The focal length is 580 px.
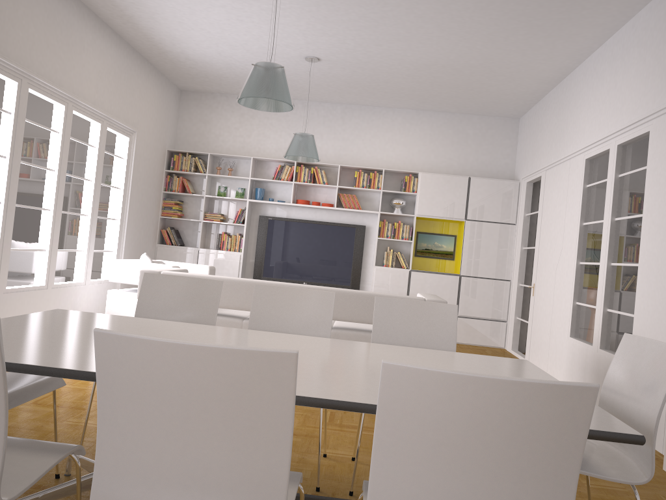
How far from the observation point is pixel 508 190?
8525 millimetres

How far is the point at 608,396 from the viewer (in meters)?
2.43

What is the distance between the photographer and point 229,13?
19.5ft

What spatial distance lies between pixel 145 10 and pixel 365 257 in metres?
4.62

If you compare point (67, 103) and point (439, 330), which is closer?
point (439, 330)

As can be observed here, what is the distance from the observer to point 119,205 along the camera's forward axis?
7483mm

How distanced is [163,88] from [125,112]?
1.35 meters

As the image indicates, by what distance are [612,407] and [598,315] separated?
3.13 m

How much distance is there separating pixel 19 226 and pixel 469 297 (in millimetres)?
5934

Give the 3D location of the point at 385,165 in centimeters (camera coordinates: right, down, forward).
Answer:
(82, -113, 903)

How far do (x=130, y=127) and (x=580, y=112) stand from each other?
17.8ft

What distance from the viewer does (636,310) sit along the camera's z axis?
4.54 m

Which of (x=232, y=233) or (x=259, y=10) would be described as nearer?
(x=259, y=10)

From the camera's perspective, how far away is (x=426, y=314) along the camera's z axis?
330 centimetres

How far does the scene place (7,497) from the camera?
4.77 ft

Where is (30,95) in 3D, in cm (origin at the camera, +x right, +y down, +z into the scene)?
(-282, -133, 538)

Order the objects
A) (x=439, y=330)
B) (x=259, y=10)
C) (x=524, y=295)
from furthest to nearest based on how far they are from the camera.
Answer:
(x=524, y=295) > (x=259, y=10) > (x=439, y=330)

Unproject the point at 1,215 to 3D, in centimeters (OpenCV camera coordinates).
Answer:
(-292, -20, 508)

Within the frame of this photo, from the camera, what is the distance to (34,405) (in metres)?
3.65

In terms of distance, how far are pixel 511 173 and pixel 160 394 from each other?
8.33 meters

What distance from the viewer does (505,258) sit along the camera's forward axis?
8.49 m

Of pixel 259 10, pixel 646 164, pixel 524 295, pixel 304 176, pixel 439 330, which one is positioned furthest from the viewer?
pixel 304 176

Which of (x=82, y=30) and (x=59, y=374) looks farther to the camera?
(x=82, y=30)
